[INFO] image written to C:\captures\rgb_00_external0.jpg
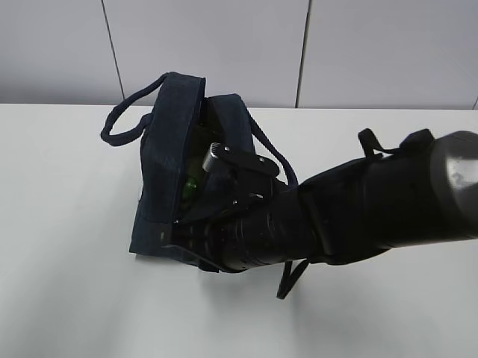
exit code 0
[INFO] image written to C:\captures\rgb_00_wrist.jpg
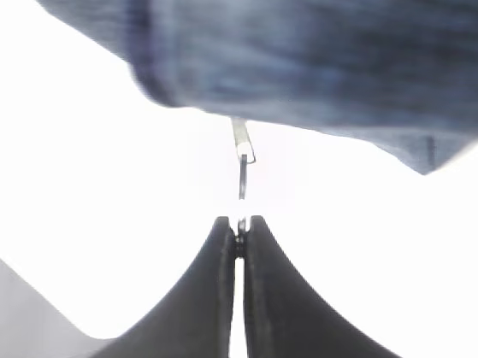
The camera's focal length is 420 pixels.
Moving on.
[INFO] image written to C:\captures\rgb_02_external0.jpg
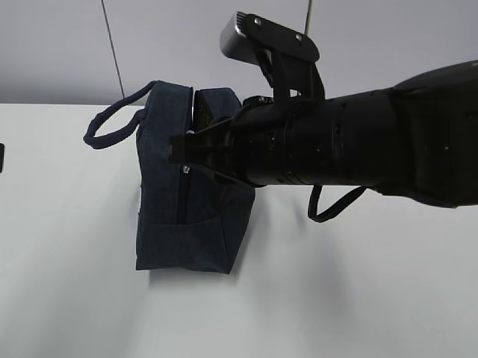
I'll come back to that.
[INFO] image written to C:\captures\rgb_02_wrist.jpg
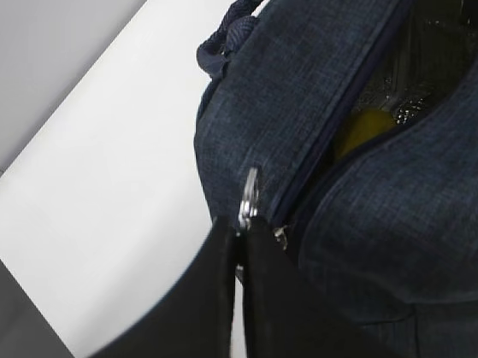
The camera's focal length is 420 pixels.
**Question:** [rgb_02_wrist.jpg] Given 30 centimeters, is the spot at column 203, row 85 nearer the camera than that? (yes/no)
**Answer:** no

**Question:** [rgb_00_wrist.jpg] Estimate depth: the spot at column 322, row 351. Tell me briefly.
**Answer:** Close to 6.2 centimeters.

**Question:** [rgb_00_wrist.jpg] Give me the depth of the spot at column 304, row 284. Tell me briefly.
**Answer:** About 8.4 centimeters from the camera.

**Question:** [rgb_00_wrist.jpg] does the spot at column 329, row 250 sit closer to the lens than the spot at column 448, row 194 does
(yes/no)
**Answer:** no

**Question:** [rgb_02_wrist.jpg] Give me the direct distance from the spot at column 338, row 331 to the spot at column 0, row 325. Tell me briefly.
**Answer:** I'd say 73.4 centimeters.

